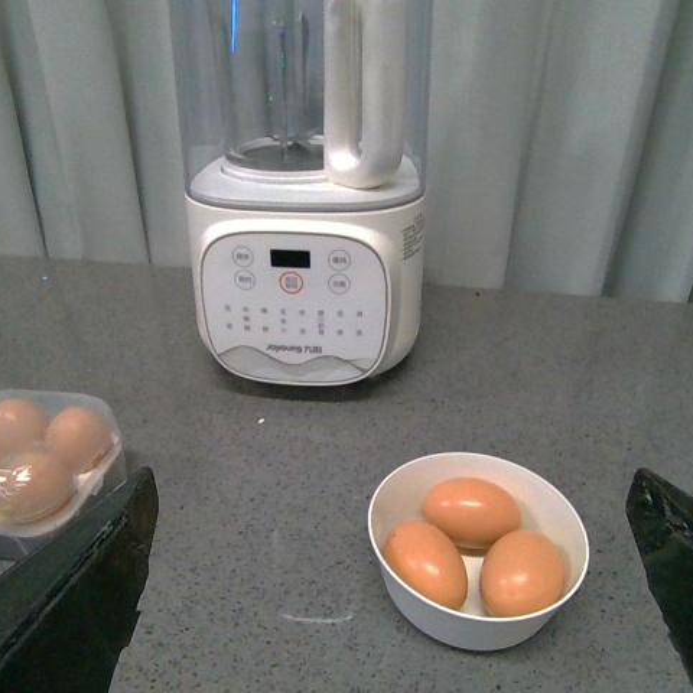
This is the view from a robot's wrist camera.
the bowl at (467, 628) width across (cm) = 12.0
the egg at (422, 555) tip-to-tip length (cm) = 5.1
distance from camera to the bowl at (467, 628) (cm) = 28.7
